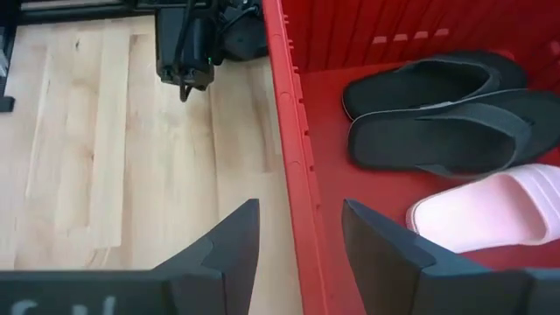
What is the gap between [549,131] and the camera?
14.16 inches

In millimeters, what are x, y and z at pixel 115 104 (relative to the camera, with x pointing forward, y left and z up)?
(468, 272, 91)

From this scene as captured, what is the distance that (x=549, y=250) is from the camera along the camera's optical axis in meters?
0.379

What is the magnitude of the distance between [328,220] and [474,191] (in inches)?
7.85

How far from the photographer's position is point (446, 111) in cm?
36.8

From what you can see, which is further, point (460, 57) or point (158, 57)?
point (460, 57)

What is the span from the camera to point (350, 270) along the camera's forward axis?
376 millimetres

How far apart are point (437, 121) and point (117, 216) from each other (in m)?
0.463

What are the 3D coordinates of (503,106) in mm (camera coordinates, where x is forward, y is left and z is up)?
(359, -287, 68)

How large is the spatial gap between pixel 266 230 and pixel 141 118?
0.272 metres

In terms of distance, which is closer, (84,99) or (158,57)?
(158,57)

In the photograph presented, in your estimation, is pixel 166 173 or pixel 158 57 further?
pixel 166 173

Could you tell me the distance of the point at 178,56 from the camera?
0.964ft

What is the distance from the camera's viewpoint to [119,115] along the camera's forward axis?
1.514ft

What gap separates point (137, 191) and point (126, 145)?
7.9cm

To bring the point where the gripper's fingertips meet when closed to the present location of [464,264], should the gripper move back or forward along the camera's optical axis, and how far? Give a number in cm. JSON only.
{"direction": "back", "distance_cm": 4.9}

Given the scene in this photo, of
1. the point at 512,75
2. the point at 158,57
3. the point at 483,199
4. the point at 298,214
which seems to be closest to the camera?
the point at 298,214

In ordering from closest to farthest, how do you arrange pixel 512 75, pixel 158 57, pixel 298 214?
1. pixel 298 214
2. pixel 158 57
3. pixel 512 75

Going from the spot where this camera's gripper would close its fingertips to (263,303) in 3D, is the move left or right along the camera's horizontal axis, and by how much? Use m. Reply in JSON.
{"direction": "left", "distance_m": 0.030}

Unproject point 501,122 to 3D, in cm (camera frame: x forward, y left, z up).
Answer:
(34.4, -27.3, 4.6)

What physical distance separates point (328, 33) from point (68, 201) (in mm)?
450

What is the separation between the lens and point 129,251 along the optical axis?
0.391 m

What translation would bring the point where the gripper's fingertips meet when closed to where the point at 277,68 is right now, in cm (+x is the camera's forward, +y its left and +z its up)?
(15.6, 1.1, 10.3)

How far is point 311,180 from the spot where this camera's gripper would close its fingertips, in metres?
0.127

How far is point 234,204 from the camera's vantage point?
0.417 m

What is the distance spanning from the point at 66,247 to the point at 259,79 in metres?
0.382

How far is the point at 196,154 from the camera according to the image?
0.442m
